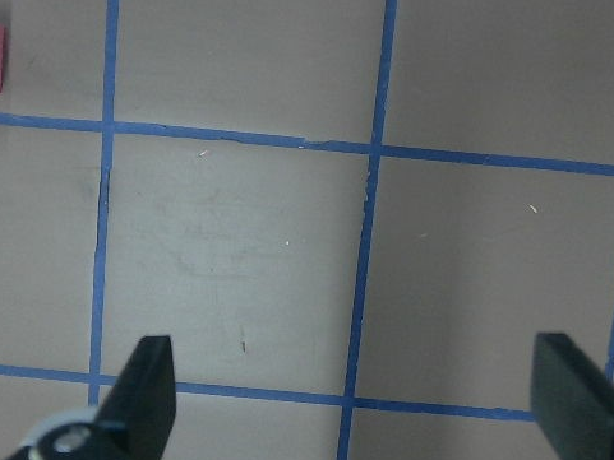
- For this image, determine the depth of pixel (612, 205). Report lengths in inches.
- 19.2 in
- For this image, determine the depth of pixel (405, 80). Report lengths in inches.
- 18.4 in
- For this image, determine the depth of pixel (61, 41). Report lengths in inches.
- 18.1 in
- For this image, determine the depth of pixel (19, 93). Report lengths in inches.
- 18.4 in
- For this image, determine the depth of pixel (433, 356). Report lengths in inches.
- 20.1 in
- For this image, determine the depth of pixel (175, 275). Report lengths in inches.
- 19.6 in
